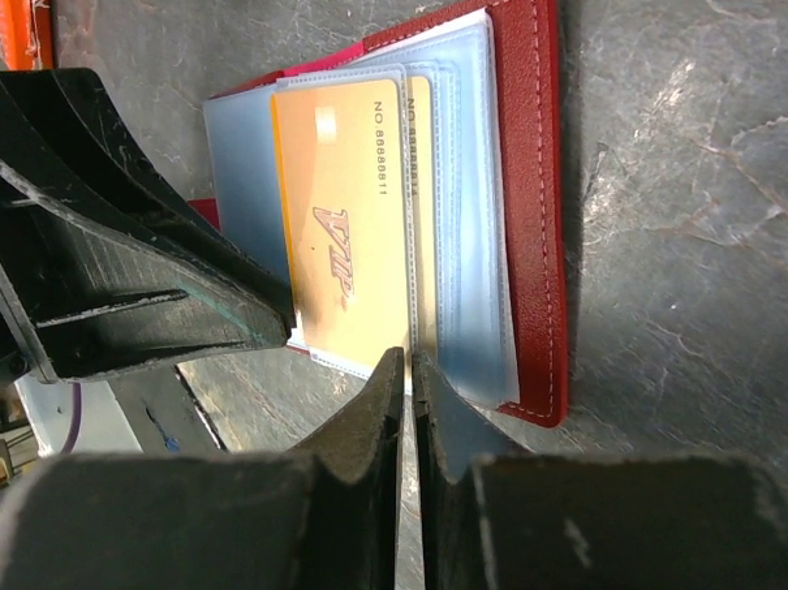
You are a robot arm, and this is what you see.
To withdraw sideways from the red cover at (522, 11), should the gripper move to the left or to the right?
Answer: left
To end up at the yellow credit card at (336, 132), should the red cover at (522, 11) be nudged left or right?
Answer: left
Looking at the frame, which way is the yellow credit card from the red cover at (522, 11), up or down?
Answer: down
